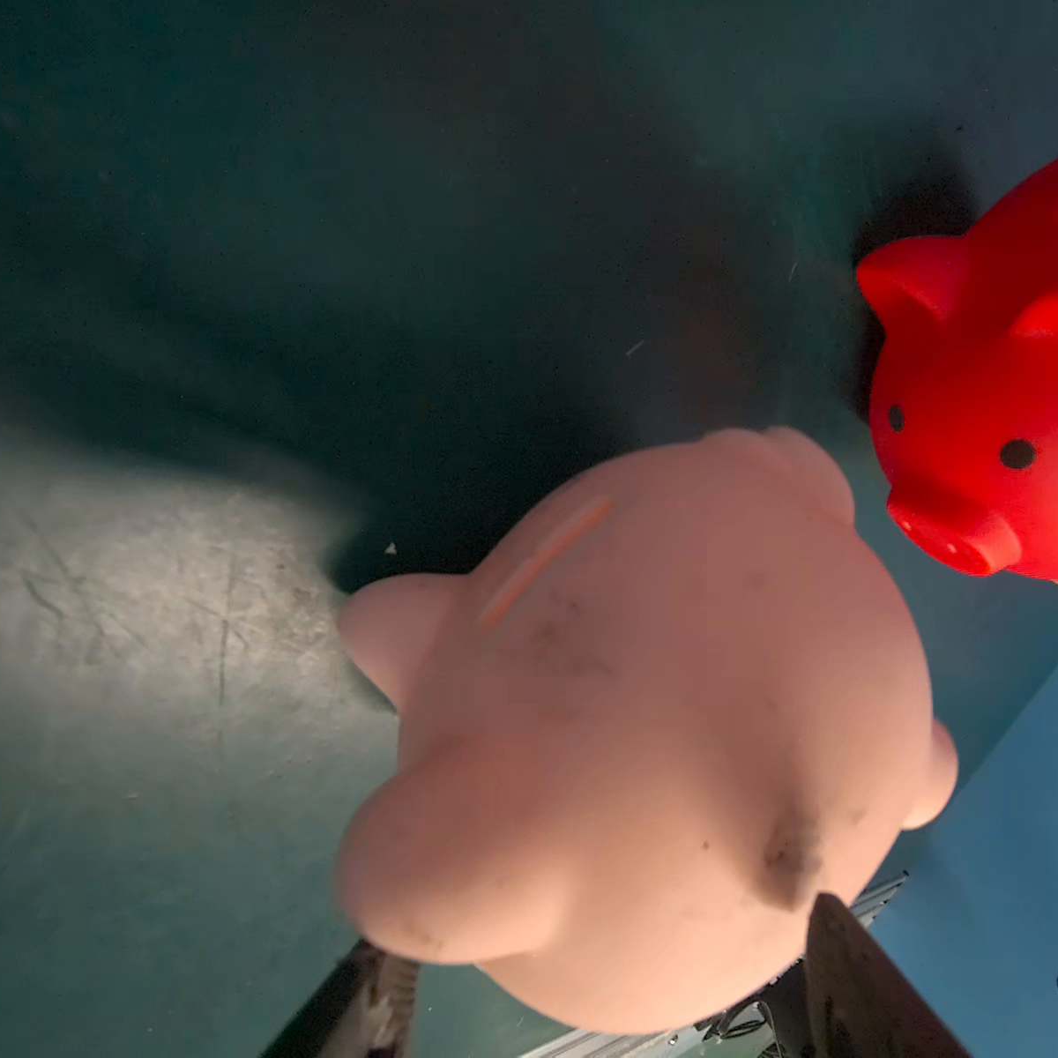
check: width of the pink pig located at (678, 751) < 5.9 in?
Yes
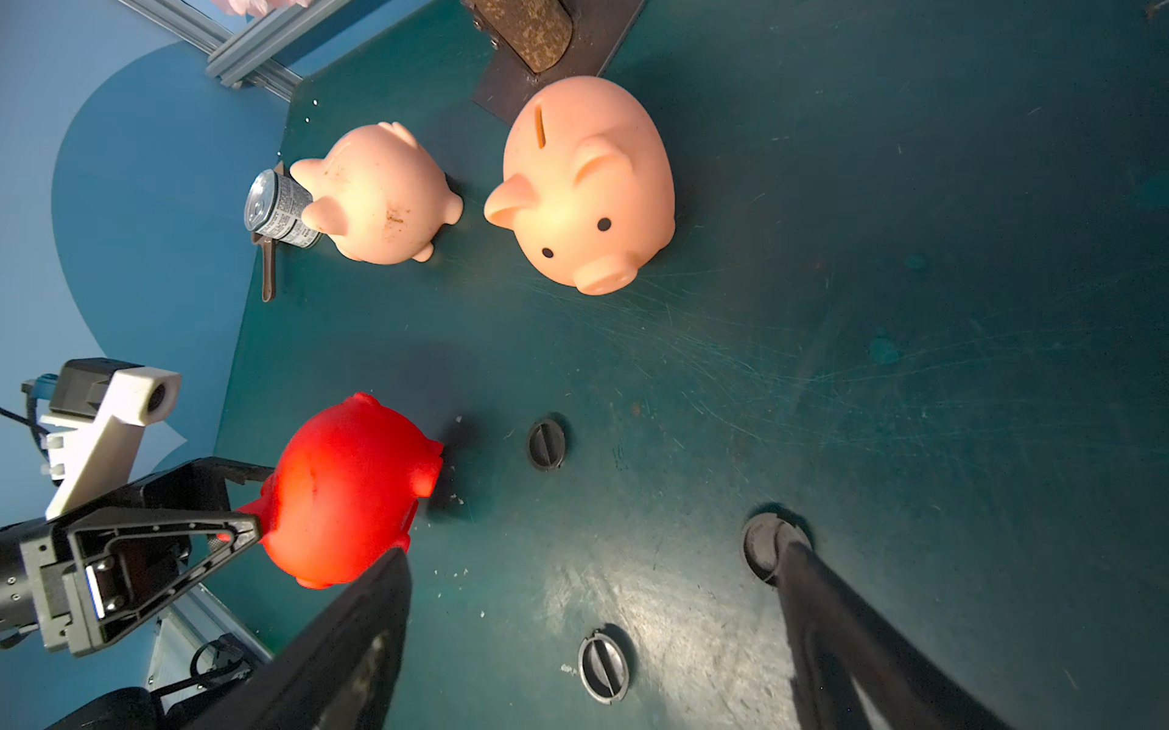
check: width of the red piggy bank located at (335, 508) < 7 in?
Yes
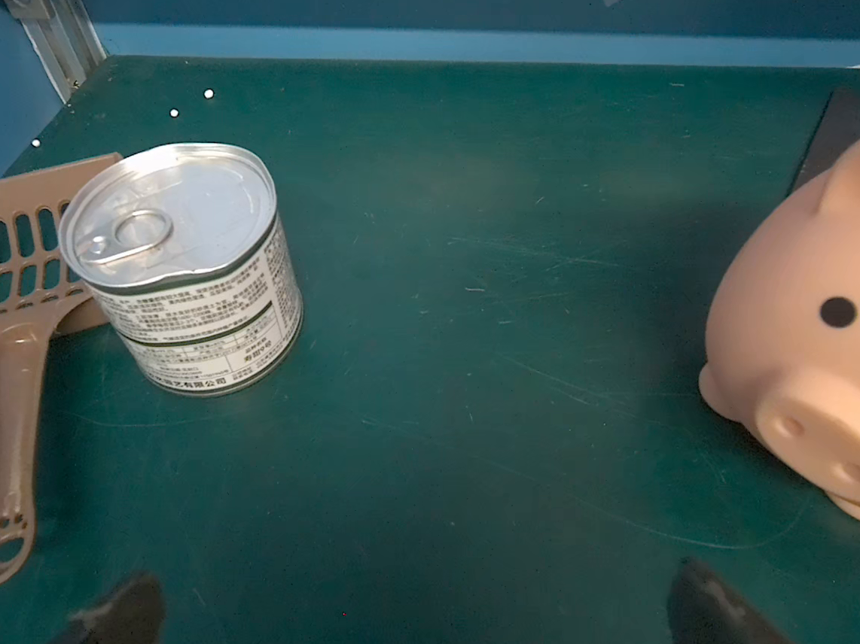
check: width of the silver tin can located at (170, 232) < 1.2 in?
No
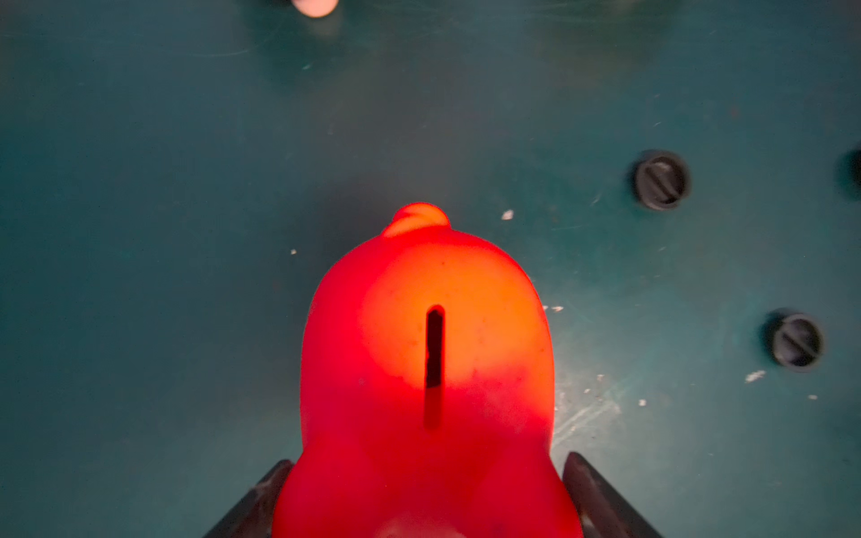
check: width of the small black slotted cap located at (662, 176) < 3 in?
Yes
